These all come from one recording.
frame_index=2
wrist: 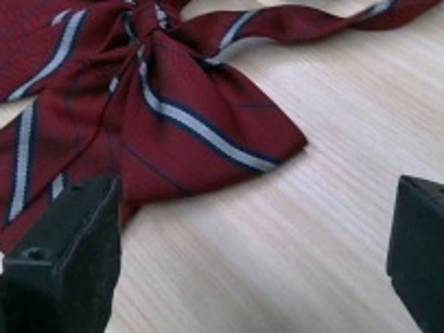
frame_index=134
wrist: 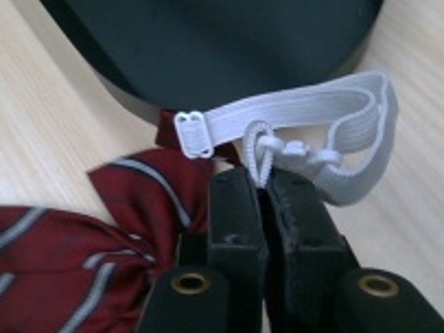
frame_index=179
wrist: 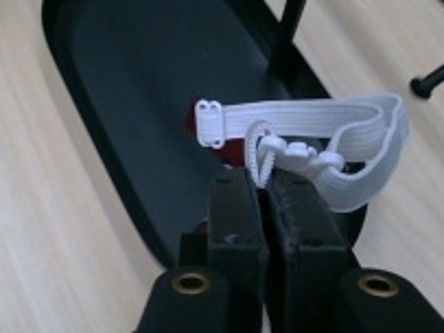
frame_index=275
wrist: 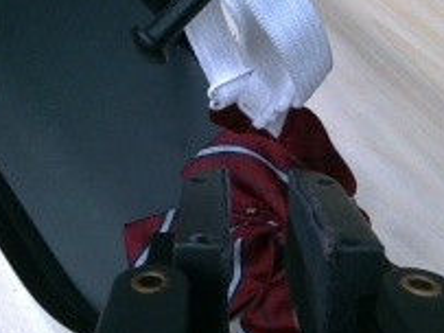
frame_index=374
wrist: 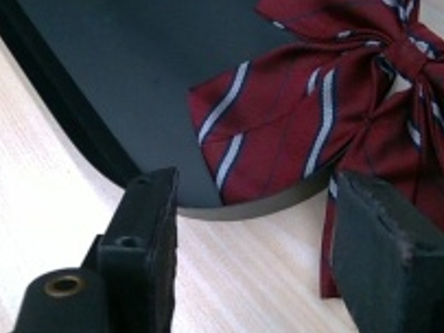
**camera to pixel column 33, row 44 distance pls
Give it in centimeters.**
Depth: 25.8 cm.

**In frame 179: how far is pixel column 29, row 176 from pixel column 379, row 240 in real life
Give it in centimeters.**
24.2 cm or so.

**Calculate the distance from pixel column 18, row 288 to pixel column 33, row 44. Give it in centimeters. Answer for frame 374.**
The distance is about 13.0 cm.

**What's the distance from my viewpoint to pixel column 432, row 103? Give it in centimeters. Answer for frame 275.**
Its depth is about 26.0 cm.

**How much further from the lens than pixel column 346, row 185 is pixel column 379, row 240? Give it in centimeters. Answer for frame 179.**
Depth difference is 20.4 cm.

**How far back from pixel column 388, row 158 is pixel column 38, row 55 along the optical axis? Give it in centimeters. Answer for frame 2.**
Roughly 3.3 cm farther from the camera.

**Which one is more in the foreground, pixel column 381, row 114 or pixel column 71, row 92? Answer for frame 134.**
It looks like pixel column 381, row 114 is nearer.

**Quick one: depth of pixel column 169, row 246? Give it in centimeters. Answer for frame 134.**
The depth is 19.9 cm.

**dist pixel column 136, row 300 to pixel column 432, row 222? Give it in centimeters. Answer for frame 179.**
Estimated: 20.7 cm.

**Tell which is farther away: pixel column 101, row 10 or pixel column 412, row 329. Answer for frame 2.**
Pixel column 101, row 10 is the more distant one.

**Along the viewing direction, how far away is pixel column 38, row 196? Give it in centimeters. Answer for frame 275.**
It's 26.9 cm away.

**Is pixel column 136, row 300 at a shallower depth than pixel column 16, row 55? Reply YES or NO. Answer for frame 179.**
YES

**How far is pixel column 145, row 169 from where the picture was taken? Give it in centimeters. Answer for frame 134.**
That's 20.7 cm.

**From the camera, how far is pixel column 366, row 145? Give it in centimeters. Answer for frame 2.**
I'd estimate 14.9 cm.

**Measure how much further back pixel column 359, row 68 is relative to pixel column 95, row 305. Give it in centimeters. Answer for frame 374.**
Roughly 10.7 cm farther from the camera.

